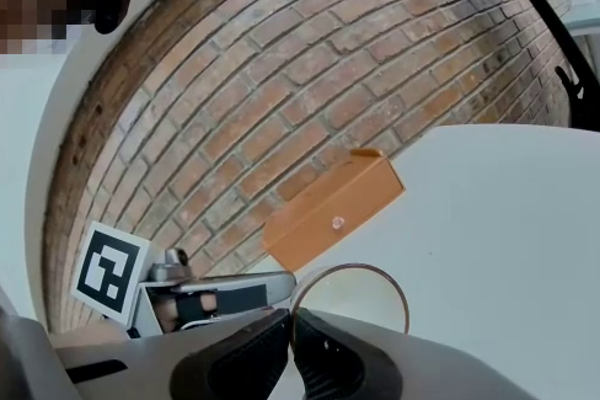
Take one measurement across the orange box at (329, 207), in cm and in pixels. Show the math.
Real size: about 23.6 cm
Edges: (271, 254), (388, 162)
Size in the image = sqrt((388 - 271)^2 + (254 - 162)^2) = 149 px
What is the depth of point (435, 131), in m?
0.335
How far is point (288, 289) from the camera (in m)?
0.162
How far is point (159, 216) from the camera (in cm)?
43.7
